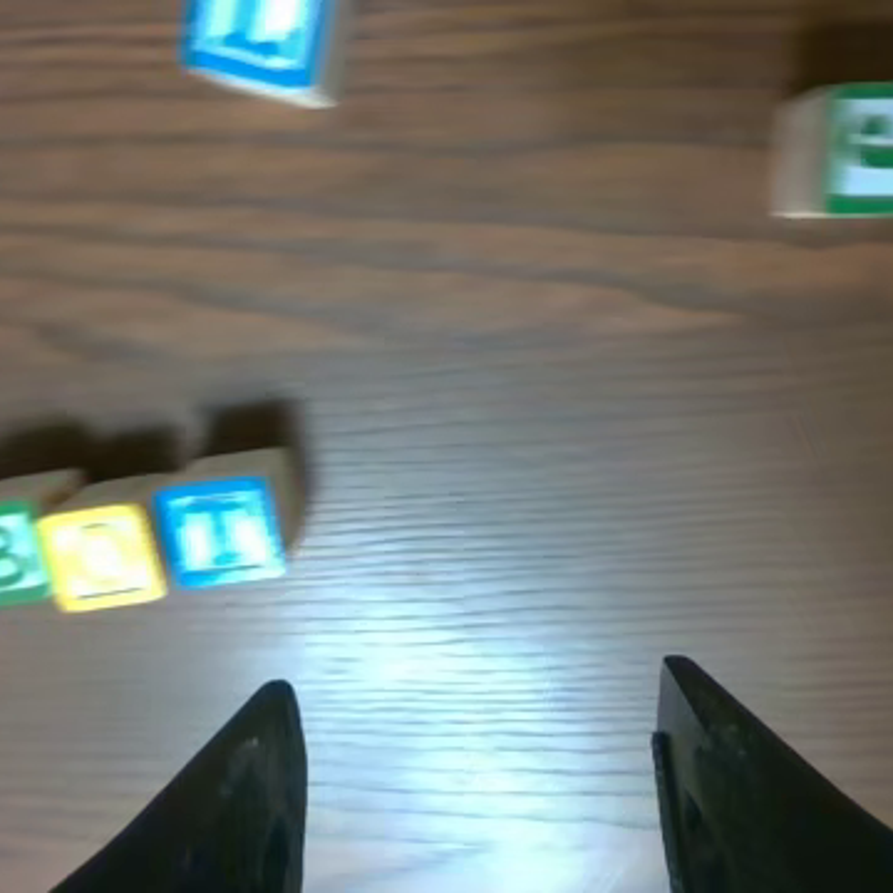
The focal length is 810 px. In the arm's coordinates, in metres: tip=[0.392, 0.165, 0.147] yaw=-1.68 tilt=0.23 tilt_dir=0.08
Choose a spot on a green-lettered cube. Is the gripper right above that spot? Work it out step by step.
Green-lettered cube: pixel (866, 150)
Where the gripper would land: (481, 455)
Offset right in the picture ≈ 0.092 m
Offset up in the picture ≈ 0.084 m
Picture right, in the arm's axes = (cos(yaw), sin(yaw)) = (cos(-1.68), sin(-1.68)) = (-0.109, -0.994)
Picture up, in the arm's axes = (-sin(yaw), cos(yaw)) = (0.994, -0.109)
Move = offset right × picture right + offset up × picture up = 0.092 × (-0.109, -0.994) + 0.084 × (0.994, -0.109) = (0.073, -0.101) m
Target = tip + move = (0.392, 0.165) + (0.073, -0.101) = (0.465, 0.064) m
Distance to move = √(0.073² + (-0.101)²) = 0.125 m
Lined up (within 0.02 m)? 0.125 ≥ 0.02, so no
